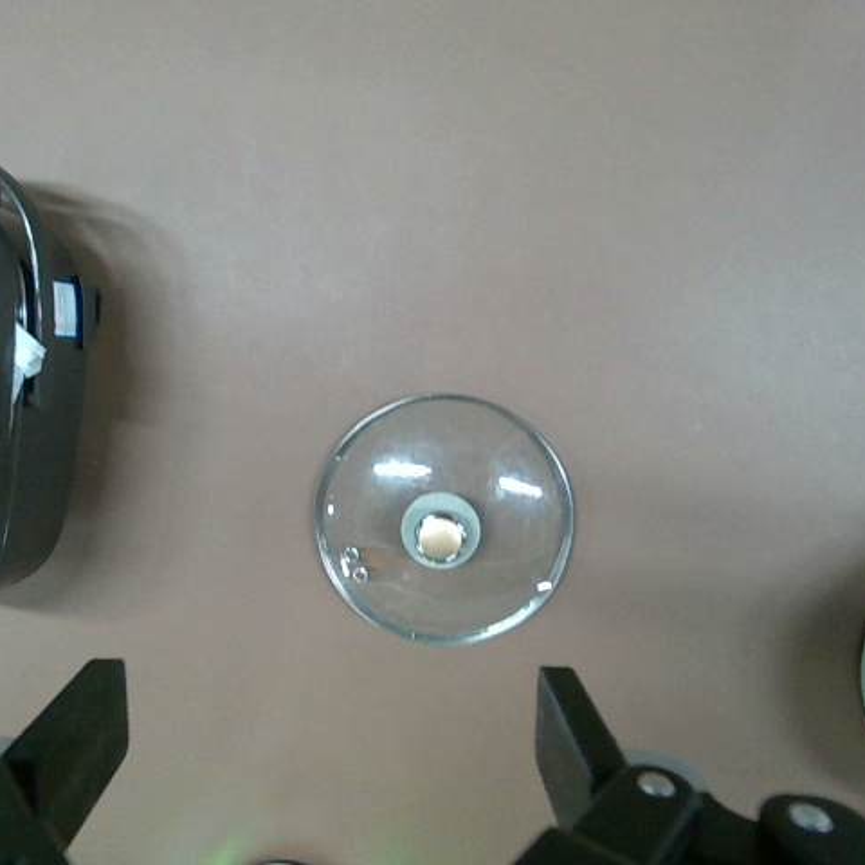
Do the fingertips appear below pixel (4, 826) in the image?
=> no
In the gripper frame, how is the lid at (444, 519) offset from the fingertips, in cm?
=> 6.8 to the right, 4.6 down and 44.1 forward
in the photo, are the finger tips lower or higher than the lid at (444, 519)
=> lower
